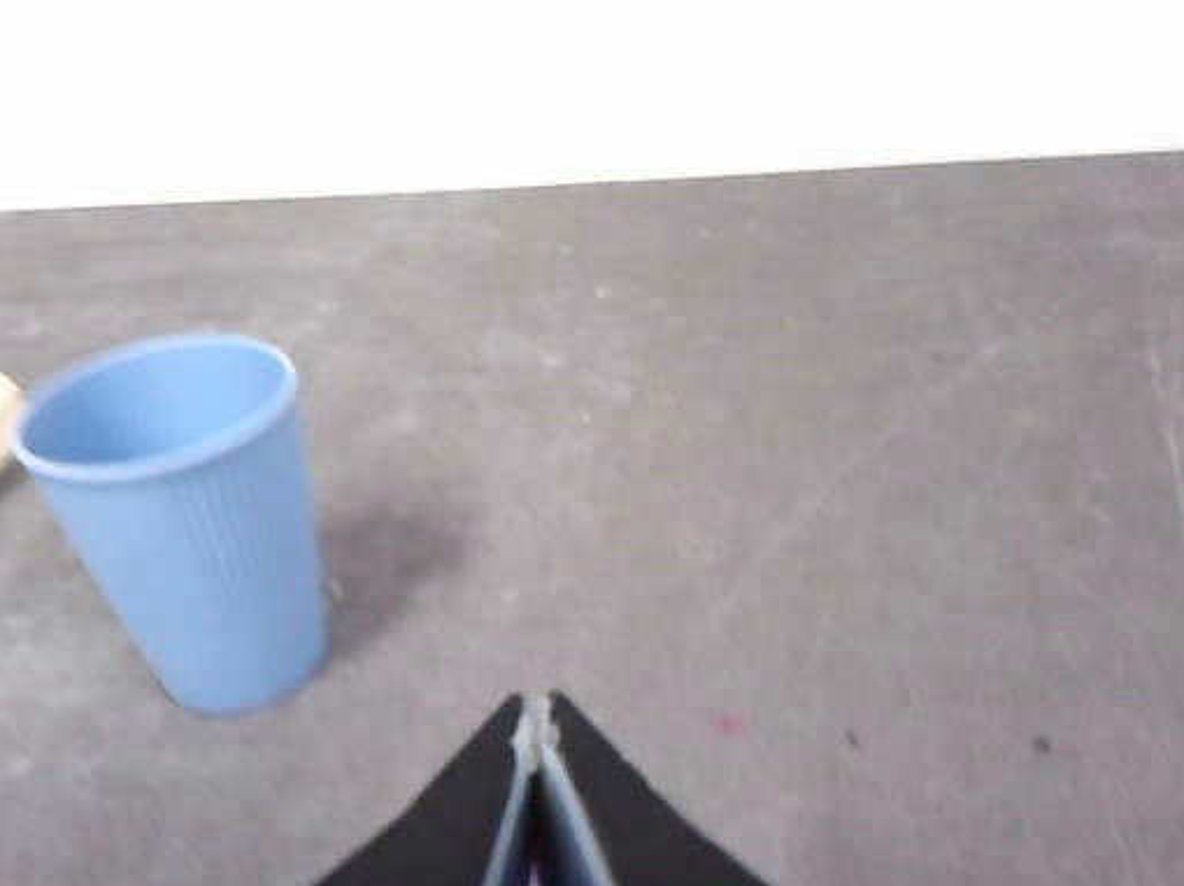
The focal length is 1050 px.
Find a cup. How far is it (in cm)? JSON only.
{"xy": [217, 603], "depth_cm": 29.9}
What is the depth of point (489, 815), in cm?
9.6
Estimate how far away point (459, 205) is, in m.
0.719
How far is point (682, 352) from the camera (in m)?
0.513
